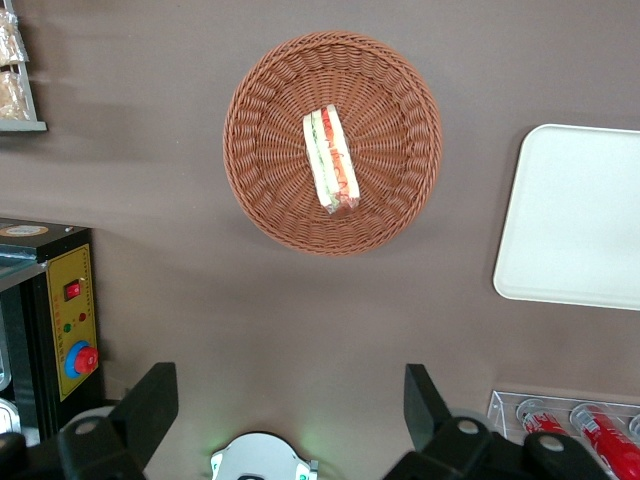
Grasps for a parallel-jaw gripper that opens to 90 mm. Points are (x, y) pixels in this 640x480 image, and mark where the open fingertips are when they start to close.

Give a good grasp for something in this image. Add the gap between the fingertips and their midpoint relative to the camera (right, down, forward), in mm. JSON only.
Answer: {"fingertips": [[300, 179], [364, 155]], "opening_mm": 86, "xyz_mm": [11, -98, 490]}

